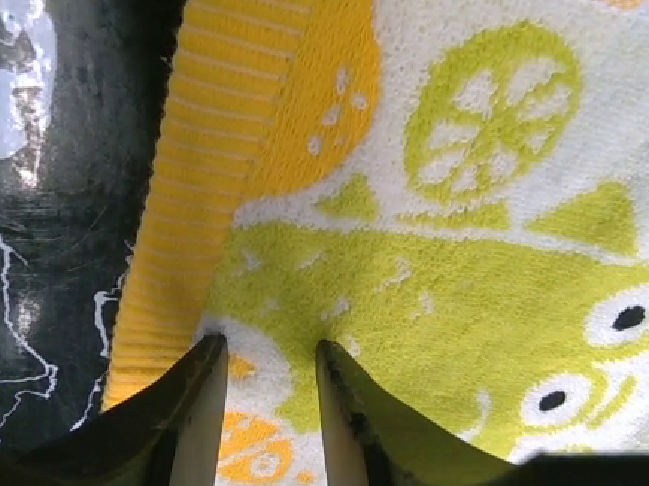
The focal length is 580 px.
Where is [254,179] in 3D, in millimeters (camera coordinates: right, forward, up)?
(-14, 117, 13)

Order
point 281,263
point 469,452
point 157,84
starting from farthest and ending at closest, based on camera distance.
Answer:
point 281,263 → point 157,84 → point 469,452

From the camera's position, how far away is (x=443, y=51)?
10.9 centimetres

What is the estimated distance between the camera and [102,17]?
0.098 m

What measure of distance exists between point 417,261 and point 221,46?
0.066 metres

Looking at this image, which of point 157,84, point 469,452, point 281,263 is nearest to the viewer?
point 469,452

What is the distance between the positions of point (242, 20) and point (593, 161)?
0.080 metres

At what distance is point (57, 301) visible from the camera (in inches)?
5.14

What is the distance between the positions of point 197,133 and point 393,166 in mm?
40

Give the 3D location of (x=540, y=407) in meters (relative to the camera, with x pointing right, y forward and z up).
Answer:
(0.068, 0.185, -0.052)

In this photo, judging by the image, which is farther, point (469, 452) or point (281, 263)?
point (281, 263)

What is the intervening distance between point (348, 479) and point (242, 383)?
79mm

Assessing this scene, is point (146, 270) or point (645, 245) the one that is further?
point (645, 245)

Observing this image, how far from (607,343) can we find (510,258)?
0.052 m

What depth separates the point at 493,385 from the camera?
0.569 feet

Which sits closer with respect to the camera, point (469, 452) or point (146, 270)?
point (469, 452)

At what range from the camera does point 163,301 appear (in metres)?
0.131

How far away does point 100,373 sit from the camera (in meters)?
0.147

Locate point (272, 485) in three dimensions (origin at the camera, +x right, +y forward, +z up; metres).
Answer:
(-0.017, 0.185, -0.079)

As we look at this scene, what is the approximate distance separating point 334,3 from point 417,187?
0.042 meters

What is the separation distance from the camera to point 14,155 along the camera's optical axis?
0.356 ft

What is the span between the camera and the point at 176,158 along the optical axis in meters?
0.111

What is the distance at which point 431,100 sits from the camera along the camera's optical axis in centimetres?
11.4
